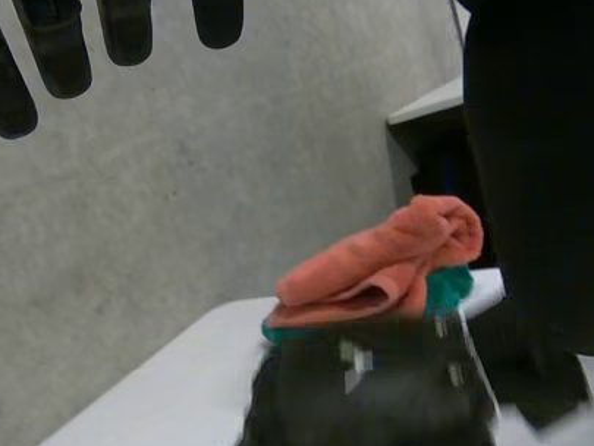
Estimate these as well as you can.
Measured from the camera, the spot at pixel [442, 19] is 2504 millimetres away.
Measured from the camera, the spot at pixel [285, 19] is 1381 millimetres away.
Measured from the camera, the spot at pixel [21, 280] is 690 millimetres away.
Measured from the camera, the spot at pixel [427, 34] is 2301 millimetres away.
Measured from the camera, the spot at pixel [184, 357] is 806 millimetres away.
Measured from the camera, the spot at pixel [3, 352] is 654 millimetres away.
